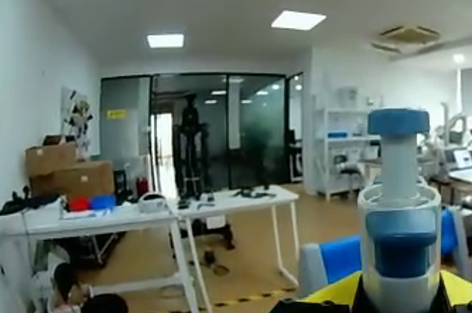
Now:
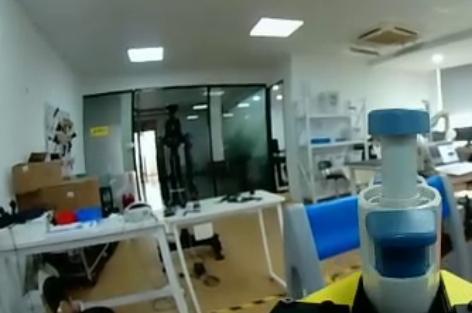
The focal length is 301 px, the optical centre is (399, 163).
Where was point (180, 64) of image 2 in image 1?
[200, 51]
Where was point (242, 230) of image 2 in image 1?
[254, 223]
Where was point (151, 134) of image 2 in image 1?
[168, 117]
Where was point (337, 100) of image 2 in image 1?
[355, 95]
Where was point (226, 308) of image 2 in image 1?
[234, 299]
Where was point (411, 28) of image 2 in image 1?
[434, 28]
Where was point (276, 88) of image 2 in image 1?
[295, 79]
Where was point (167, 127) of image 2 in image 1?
[184, 116]
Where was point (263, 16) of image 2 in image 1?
[285, 9]
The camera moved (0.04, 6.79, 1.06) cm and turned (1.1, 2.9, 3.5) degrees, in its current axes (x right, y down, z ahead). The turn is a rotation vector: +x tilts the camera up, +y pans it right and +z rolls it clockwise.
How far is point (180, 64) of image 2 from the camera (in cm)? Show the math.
In image 1: (200, 51)
Lens distortion: too large to triangulate
Depth ≈ 397.5 cm
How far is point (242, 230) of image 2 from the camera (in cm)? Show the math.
In image 1: (254, 223)
Lens distortion: too large to triangulate
Depth ≈ 342.9 cm
